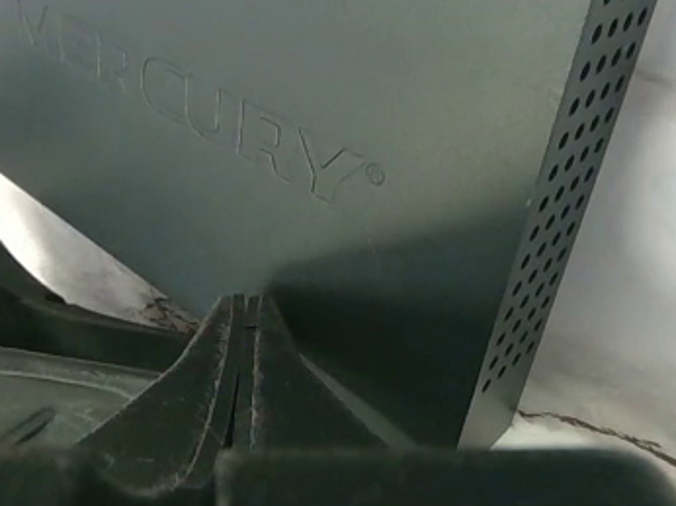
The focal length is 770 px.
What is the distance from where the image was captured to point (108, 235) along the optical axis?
0.600 ft

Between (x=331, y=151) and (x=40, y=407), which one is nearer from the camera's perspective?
(x=331, y=151)

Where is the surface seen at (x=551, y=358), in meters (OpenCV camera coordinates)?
(0.039, 0.019, 0.144)

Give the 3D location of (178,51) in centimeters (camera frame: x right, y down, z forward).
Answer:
(-3.0, -3.8, 14.1)

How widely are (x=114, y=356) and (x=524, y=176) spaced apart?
0.451 feet

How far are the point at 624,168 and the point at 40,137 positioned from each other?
0.137 m

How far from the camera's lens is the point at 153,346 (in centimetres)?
20.2

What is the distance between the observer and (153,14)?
142 mm

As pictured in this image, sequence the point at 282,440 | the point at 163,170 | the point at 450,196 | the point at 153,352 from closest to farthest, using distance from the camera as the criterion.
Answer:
the point at 282,440 < the point at 450,196 < the point at 163,170 < the point at 153,352

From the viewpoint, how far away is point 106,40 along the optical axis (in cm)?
15.5

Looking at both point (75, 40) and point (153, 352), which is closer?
point (75, 40)

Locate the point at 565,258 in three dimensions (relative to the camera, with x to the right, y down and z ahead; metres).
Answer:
(0.037, 0.001, 0.129)

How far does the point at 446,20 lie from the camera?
0.336 ft

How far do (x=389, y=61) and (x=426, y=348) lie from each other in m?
0.047

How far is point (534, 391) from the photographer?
0.149 meters

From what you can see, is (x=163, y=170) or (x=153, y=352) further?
(x=153, y=352)

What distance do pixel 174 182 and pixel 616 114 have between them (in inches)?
3.37

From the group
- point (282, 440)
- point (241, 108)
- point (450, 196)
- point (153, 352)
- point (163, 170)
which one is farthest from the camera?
point (153, 352)

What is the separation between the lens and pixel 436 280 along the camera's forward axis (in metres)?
0.120

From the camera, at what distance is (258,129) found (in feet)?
0.441

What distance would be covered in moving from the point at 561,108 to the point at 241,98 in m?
0.059

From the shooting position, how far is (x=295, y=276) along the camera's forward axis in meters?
0.142

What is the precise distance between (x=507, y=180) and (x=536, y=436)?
0.067 meters
